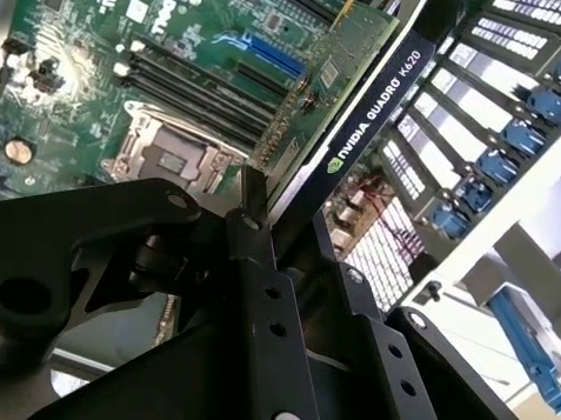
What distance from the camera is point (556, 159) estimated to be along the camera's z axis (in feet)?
0.771

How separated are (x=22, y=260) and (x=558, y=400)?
1.326 ft

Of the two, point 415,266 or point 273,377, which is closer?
point 273,377

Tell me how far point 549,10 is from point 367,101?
0.214 metres

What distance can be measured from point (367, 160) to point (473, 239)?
150 mm

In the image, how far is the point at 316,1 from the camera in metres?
0.328

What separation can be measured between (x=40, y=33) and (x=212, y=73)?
12.5 cm

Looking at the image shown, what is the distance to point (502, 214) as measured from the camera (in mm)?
250

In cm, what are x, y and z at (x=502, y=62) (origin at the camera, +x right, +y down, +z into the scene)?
(13.4, -8.9, 28.8)

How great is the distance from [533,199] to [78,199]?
0.230 meters

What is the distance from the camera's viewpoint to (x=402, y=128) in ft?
1.198

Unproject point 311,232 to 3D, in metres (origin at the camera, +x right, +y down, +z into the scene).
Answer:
(0.009, 0.007, 0.135)

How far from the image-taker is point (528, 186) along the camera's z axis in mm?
242

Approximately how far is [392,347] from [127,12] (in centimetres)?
31.2

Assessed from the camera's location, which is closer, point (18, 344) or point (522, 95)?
point (18, 344)

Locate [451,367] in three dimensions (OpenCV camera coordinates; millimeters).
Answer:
(37, 34, 101)

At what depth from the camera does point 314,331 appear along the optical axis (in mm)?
113

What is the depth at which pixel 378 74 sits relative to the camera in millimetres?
118

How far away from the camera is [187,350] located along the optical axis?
0.251 ft

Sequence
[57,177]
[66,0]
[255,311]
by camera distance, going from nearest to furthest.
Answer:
[255,311], [66,0], [57,177]

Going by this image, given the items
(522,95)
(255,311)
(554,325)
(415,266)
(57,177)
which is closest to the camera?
(255,311)

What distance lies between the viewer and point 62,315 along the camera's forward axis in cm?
6.5

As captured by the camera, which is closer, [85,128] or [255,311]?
[255,311]
